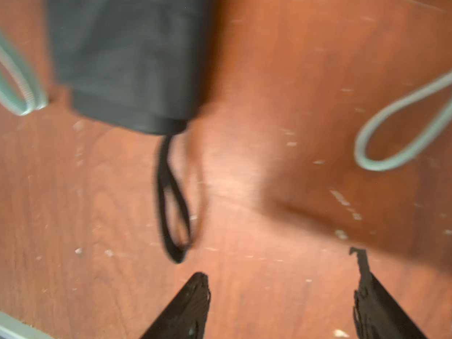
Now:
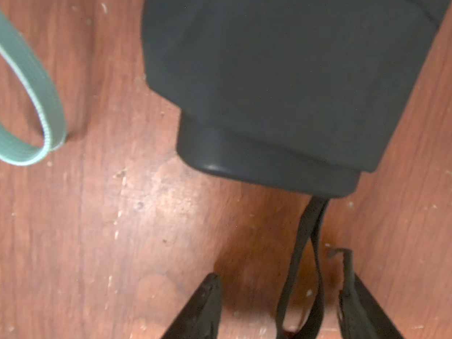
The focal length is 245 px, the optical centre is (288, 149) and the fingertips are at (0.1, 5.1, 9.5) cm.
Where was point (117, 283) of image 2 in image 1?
[83, 194]
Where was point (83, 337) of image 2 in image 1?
[71, 226]
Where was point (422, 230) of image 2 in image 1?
[267, 177]
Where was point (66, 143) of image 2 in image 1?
[50, 104]
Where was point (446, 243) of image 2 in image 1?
[291, 191]
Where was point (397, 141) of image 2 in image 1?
[236, 103]
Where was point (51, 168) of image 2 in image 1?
[46, 120]
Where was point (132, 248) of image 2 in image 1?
[88, 172]
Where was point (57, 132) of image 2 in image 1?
[37, 97]
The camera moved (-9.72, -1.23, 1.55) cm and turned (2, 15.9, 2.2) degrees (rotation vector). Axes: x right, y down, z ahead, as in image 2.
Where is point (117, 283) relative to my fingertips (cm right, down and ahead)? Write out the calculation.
Match in image 1: (83, 194)
Lens distortion: small
Without the rotation = (83, 194) rotated by (-2, -15.9, -2.2) degrees = (-73, 234)
Shift in x = -73 − 117 = -190 px
Pixels from centre = -73 − 288 = -361 px
Depth = (focal length × move right − pixels from centre × move ahead) / shift = (245 × (-9.72) − (-361) × 1.55) / (-190) = (-2381.4 − (-559.55)) / (-190) = -1821.85 / (-190) = 9.6 cm
Right of the camera ≈ -6.7 cm
Down from the camera ≈ 4.9 cm
Offset = (right, down, depth) − fingertips = (-6.7, 4.9, 9.6) − (0.1, 5.1, 9.5) = (-6.8, -0.2, 0.1) cm
Between the fingers? no
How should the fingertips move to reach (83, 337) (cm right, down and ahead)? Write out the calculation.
Match in image 1: (71, 226)
Lens distortion: small
Without the rotation = (71, 226) rotated by (-2, -15.9, -2.2) degrees = (-96, 281)
Shift in x = -96 − 83 = -179 px
Pixels from centre = -96 − 288 = -384 px
Depth = (focal length × move right − pixels from centre × move ahead) / shift = (245 × (-9.72) − (-384) × 1.55) / (-179) = (-2381.4 − (-595.2)) / (-179) = -1786.2 / (-179) = 10.0 cm
Right of the camera ≈ -8.4 cm
Down from the camera ≈ 7.1 cm
Offset = (right, down, depth) − fingertips = (-8.4, 7.1, 10.0) − (0.1, 5.1, 9.5) = (-8.5, 2.0, 0.5) cm
Between the fingers? no
